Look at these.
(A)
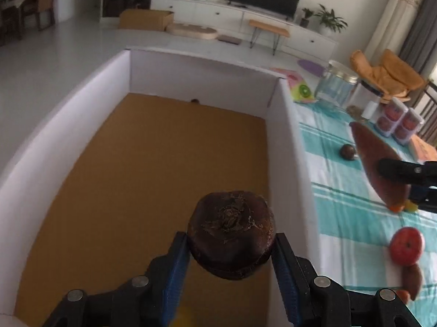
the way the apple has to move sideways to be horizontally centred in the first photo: left.
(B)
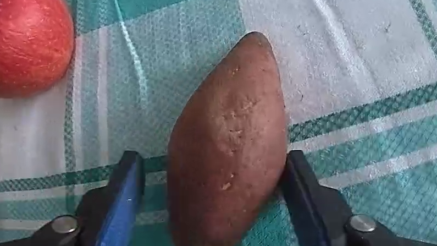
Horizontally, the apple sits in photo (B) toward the left.
